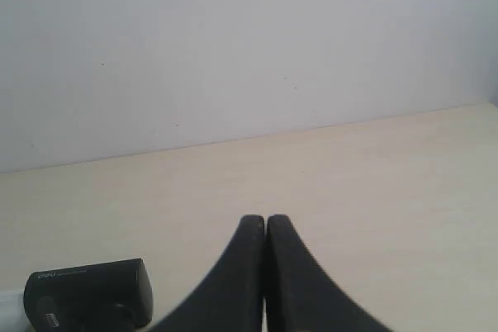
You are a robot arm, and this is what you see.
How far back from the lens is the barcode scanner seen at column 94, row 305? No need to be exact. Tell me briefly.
Estimated at 34 centimeters.
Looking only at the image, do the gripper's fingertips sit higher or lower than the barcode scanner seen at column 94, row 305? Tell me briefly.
The gripper's fingertips are higher in the image.
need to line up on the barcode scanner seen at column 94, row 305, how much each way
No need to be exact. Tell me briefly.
About 14 centimeters left and 18 centimeters down.
